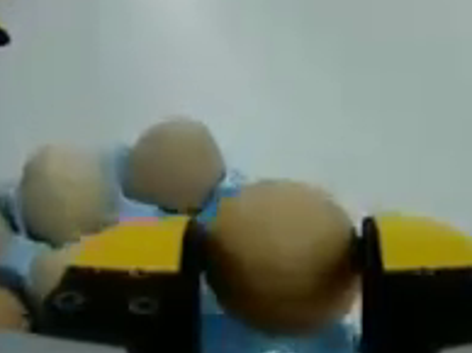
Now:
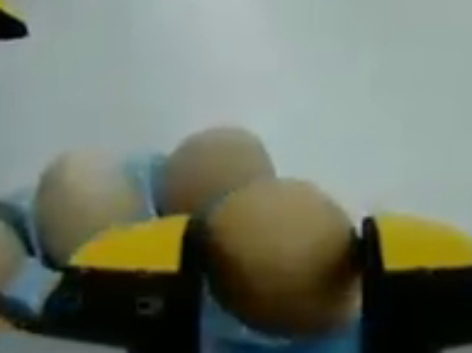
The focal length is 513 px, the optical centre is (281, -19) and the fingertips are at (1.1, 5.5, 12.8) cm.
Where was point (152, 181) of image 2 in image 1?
[117, 167]
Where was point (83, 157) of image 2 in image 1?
[63, 150]
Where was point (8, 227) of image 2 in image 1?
out of view
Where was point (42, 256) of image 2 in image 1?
[26, 233]
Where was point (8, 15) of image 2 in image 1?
out of view
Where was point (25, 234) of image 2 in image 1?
[11, 218]
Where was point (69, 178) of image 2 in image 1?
[50, 169]
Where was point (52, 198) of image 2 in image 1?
[35, 187]
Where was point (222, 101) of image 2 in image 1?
[185, 103]
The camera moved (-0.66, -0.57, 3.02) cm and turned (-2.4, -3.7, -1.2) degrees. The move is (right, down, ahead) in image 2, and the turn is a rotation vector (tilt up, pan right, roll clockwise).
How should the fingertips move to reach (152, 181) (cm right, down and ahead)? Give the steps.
Same point in image 1: (117, 167)
Lens distortion: significant, but it mostly cancels in the depth
With the camera's turn undone = (117, 167) rotated by (2.4, 3.7, 1.2) degrees = (151, 137)
Disparity in y = 137 - 181 = -44 px
Pixels from centre = 137 - (-19) = 156 px
Depth = (focal length * move down - pixels from centre * move ahead) / disparity = (513 * (-0.57) - 156 * 3.02) / (-44) = (-292.41 - 471.12) / (-44) = -763.53 / (-44) = 17.4 cm
Right of the camera ≈ -4.7 cm
Down from the camera ≈ 7.3 cm
From the fingertips = (right, down, depth) - fingertips = (-4.7, 7.3, 17.4) - (1.1, 5.5, 12.8) = (-5.8, 1.8, 4.6) cm
Between the fingers? no
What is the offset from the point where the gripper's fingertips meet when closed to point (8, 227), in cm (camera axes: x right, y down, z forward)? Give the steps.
Same point in image 1: out of view, so can't triangulate
Estimated depth ≈ 15.2 cm
Right of the camera ≈ -10.0 cm
Down from the camera ≈ 9.0 cm
From the fingertips = (right, down, depth) - fingertips = (-10.0, 9.0, 15.2) - (1.1, 5.5, 12.8) = (-11.1, 3.5, 2.4) cm
Between the fingers? no
